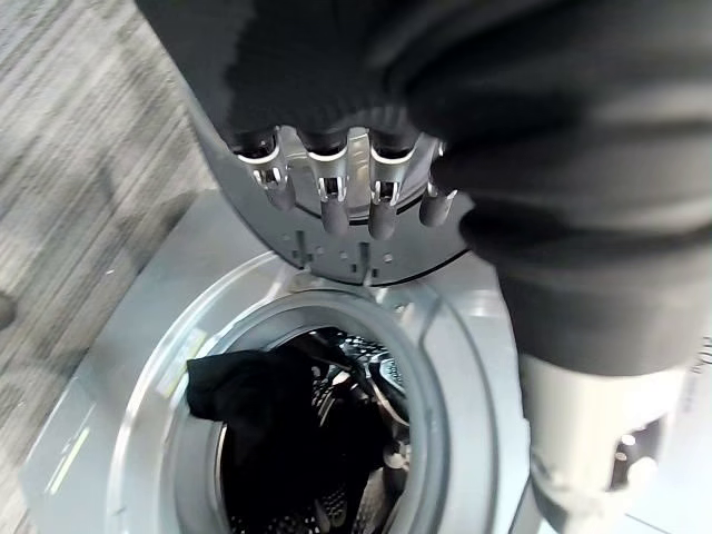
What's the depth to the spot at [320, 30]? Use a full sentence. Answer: The spot at [320, 30] appears at a camera distance of 2.3 in.
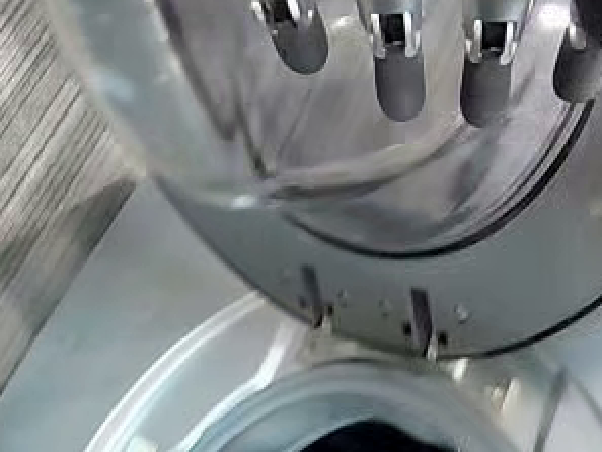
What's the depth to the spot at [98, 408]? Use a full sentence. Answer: The spot at [98, 408] appears at a camera distance of 21.8 in.
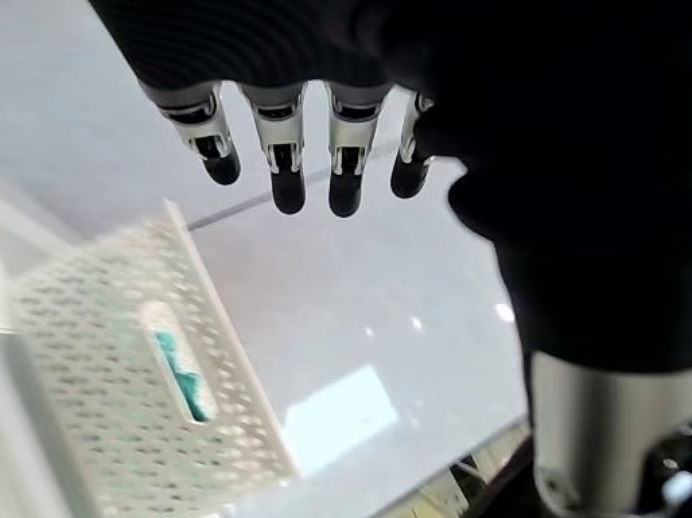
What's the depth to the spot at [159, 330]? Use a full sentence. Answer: The spot at [159, 330] appears at a camera distance of 12.3 in.
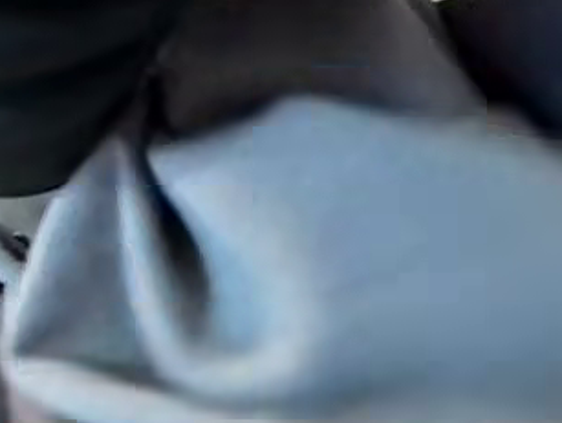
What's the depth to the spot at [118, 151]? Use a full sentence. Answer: The spot at [118, 151] appears at a camera distance of 3.1 in.
